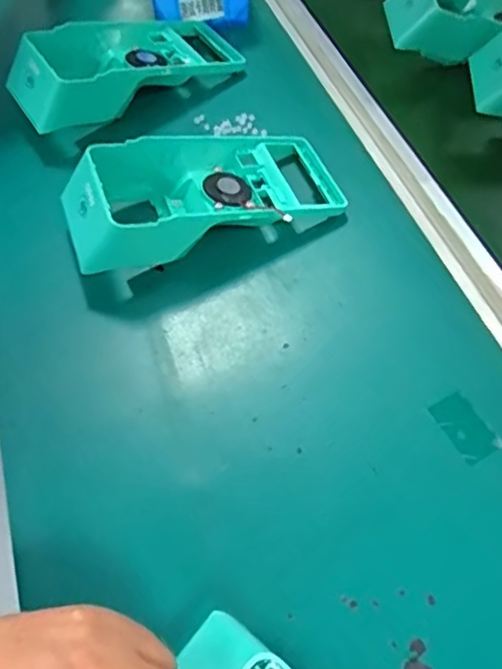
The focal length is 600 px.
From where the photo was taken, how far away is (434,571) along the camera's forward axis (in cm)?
30.4

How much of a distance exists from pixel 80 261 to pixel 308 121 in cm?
22.7

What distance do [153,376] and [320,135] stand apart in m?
0.243

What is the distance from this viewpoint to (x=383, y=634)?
29.1 cm

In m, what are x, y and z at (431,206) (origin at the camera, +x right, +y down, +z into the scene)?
(0.133, -0.094, 0.433)

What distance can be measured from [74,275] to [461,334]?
0.251 meters

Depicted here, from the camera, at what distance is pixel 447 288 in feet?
1.287

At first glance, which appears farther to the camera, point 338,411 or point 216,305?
point 216,305

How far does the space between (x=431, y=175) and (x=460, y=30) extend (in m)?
0.148

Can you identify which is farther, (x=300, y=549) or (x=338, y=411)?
(x=338, y=411)

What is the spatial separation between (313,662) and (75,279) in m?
0.259

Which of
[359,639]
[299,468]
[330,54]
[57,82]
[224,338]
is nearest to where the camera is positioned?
[359,639]

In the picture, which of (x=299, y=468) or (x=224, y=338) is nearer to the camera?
(x=299, y=468)

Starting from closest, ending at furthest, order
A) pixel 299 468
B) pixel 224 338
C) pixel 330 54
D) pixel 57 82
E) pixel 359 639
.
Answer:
pixel 359 639
pixel 299 468
pixel 224 338
pixel 57 82
pixel 330 54

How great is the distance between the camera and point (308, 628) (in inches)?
11.59

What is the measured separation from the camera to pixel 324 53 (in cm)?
52.4

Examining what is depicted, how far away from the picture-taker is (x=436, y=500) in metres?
0.323

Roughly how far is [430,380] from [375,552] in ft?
0.348

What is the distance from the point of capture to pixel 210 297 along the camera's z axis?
39.6 cm

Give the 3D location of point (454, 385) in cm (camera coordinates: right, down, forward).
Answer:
(12.1, 3.0, 35.6)

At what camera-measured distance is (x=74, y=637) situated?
210mm

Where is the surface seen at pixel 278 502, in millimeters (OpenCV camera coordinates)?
(15, 90, 326)

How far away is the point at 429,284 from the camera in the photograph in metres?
0.395
